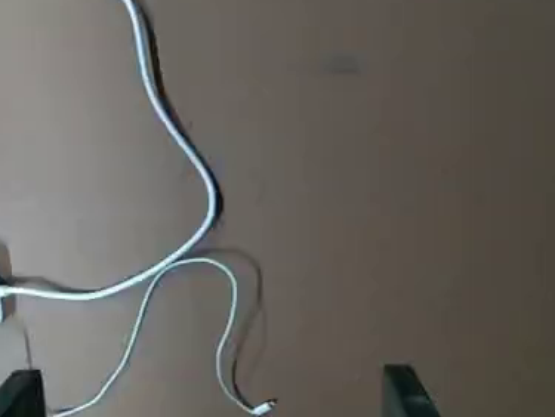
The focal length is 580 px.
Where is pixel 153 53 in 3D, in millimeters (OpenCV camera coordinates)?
(-126, -157, 568)

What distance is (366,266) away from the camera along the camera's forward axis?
0.607 m

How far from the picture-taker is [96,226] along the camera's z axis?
601 mm

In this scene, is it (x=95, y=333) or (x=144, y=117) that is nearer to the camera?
(x=144, y=117)

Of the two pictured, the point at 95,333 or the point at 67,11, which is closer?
the point at 67,11

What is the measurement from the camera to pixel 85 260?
60.8 centimetres

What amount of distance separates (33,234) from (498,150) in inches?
19.32

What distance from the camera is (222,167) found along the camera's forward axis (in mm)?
589

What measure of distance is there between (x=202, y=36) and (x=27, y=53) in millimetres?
182

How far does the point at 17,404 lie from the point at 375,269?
50.9 cm

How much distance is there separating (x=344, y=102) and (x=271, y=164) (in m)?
0.097

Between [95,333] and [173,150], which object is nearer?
[173,150]

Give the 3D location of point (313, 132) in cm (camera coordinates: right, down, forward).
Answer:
(3.6, -7.8, 58.2)

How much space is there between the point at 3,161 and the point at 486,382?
0.562 m

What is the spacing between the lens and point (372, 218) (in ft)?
1.959

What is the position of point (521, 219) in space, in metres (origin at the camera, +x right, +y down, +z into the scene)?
(0.248, 0.010, 0.595)

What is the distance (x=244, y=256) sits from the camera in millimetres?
606

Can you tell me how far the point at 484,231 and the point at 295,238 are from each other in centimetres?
19.4

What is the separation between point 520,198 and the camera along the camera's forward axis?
1.940ft

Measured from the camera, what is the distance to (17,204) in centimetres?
59.8

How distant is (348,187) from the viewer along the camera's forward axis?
59.1 cm
